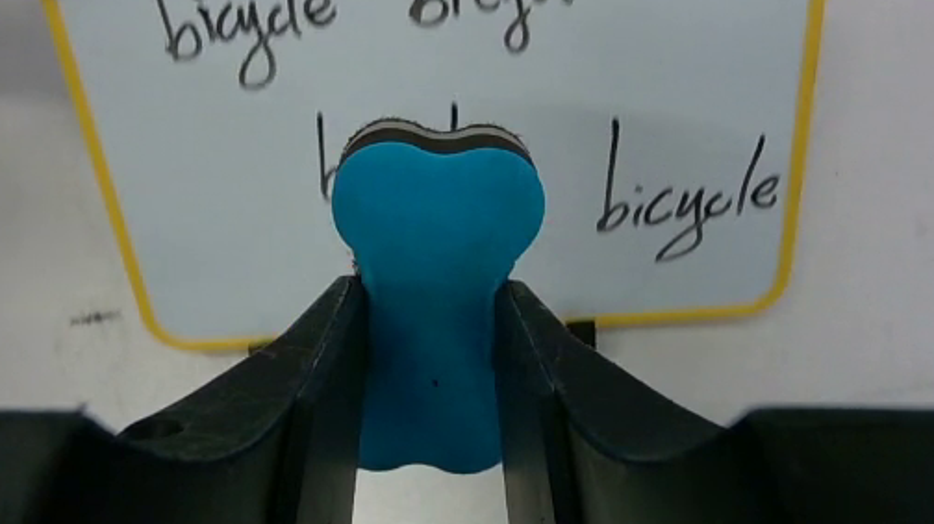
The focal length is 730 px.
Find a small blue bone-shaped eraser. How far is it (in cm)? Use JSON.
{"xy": [438, 212], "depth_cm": 12.8}
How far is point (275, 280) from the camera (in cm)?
33.6
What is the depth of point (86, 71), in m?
0.30
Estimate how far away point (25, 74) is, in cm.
42.1
